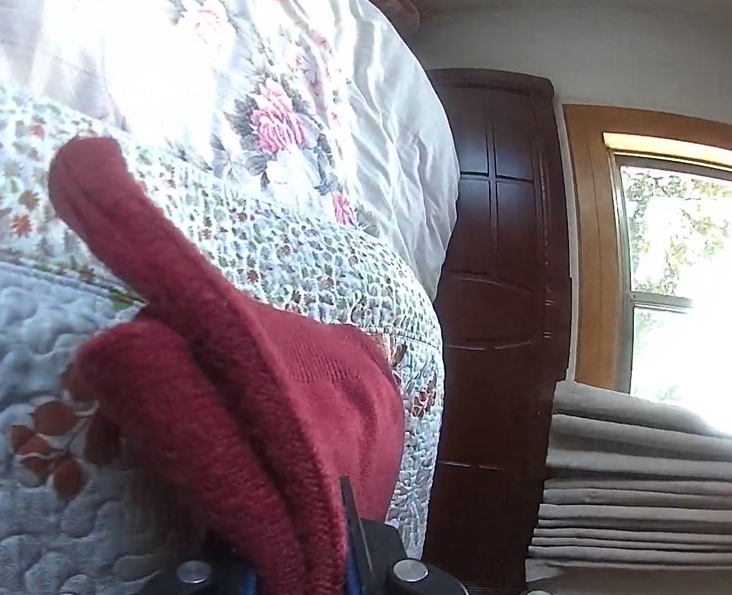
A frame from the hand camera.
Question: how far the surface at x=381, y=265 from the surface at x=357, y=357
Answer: 159 millimeters

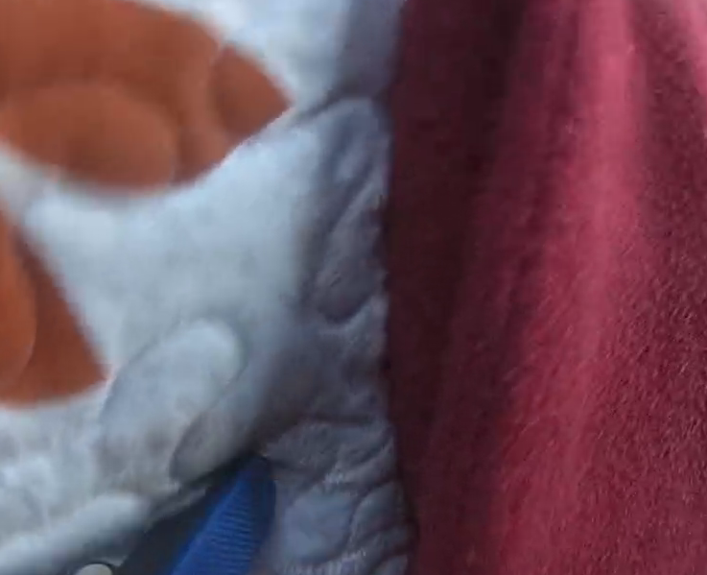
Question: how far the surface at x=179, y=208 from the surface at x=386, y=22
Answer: 47 millimeters

